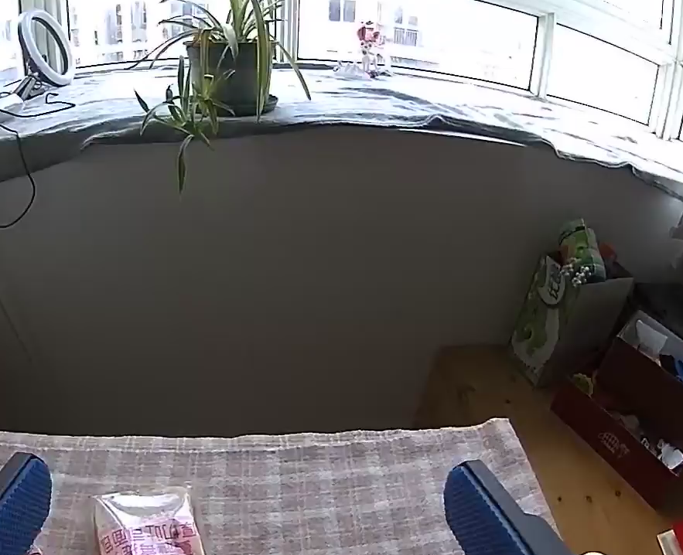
Query: Of the point at (109, 76) and the point at (605, 242), which sits deeper in the scene?
Result: point at (109, 76)
Query: Compare the point at (322, 60) with the point at (363, 314): which one is closer to the camera?
Result: point at (363, 314)
Query: Which sits further from the lens, the point at (291, 33) or the point at (221, 230)?
Result: point at (291, 33)
